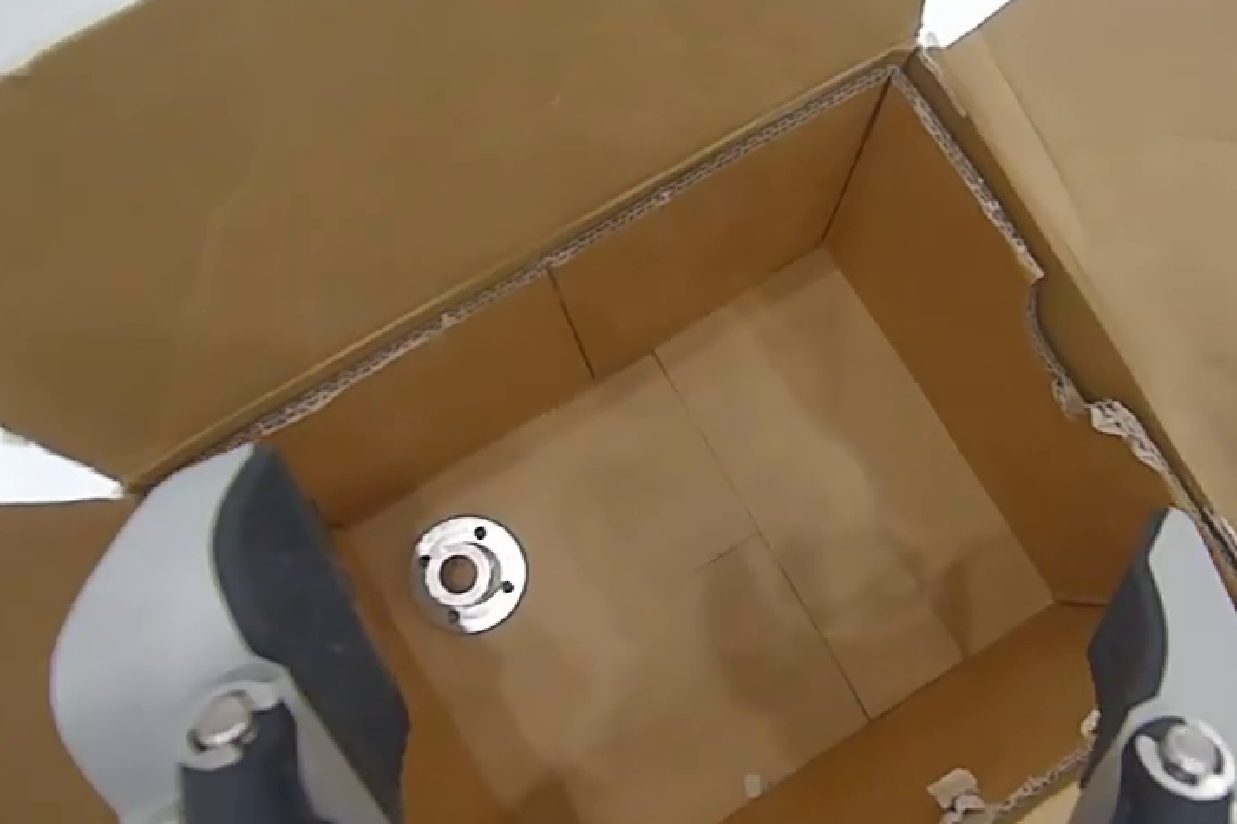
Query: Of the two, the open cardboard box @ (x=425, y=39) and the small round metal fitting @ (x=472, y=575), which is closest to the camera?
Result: The open cardboard box, by the look of it.
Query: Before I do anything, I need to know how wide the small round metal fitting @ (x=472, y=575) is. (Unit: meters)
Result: Just about 0.051 m.
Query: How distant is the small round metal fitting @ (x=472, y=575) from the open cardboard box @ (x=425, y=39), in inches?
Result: Looks like 10.7 in.
